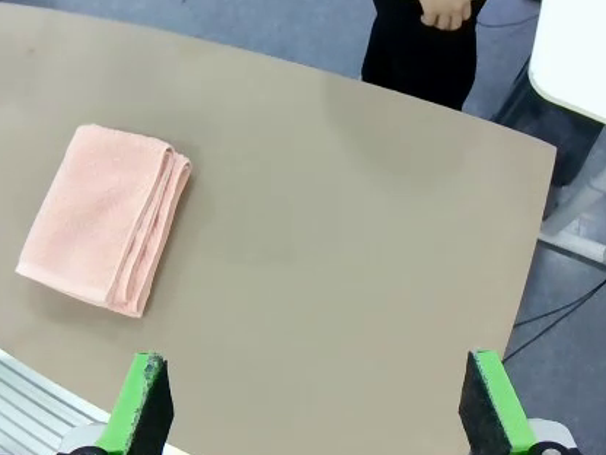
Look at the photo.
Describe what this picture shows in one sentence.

A folded towel lies on a tabletop, seen from above between the two fingers of a gripper, with part of a person standing at the far edge.

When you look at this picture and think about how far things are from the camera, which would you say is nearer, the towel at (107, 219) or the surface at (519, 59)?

the towel at (107, 219)

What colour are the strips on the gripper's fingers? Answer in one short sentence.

They are bright green.

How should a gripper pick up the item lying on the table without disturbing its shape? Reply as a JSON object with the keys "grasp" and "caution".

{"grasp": "Pinch all the layers together along the folded edge and lift slowly", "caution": "Do not catch only the top layer, or it may unfold"}

